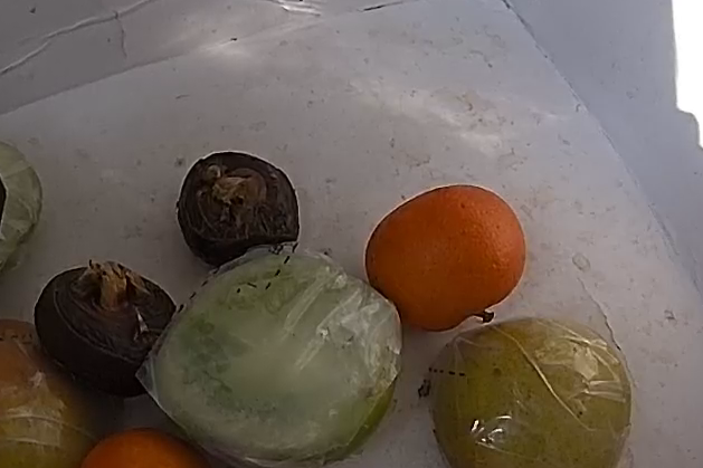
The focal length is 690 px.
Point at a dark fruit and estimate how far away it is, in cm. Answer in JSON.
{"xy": [237, 201], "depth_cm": 19.7}
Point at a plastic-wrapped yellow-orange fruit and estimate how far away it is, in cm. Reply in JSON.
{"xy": [1, 433], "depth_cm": 15.5}
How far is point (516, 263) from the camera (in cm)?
18.4
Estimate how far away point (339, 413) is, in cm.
16.1
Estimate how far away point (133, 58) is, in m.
0.240
